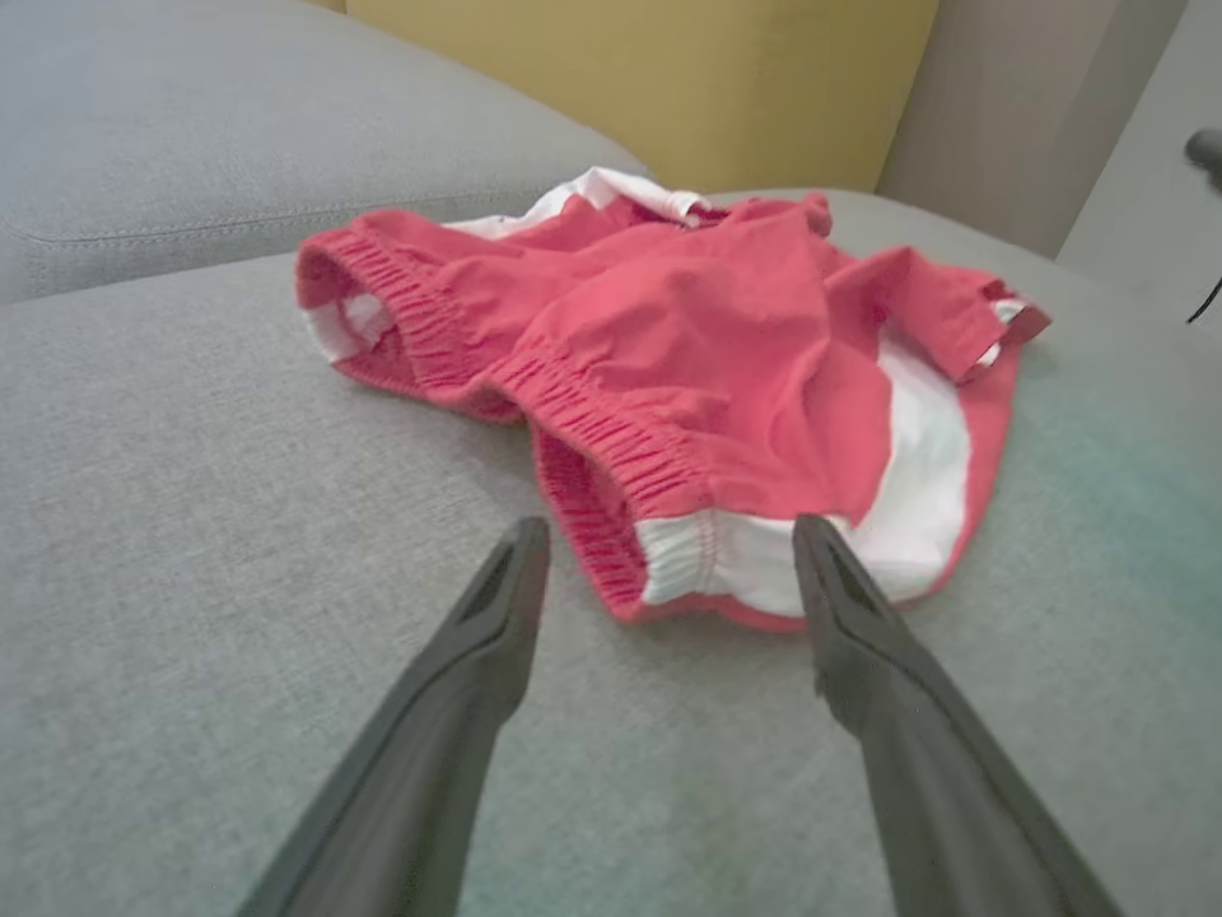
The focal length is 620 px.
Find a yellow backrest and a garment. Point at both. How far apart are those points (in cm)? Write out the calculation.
Yellow backrest: pixel (749, 91), depth ≈ 63.0 cm
Garment: pixel (754, 380), depth ≈ 19.0 cm
Difference in the image plane ≈ 37.8 cm
Depth difference = 63.0 - 19.0 = 44.0 cm
Distance = sqrt(difference in the image plane^2 + depth difference^2) = sqrt(37.8^2 + 44.0^2) = 58.0 cm
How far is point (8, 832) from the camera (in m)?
0.103
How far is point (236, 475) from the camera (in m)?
0.172
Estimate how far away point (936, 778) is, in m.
0.065
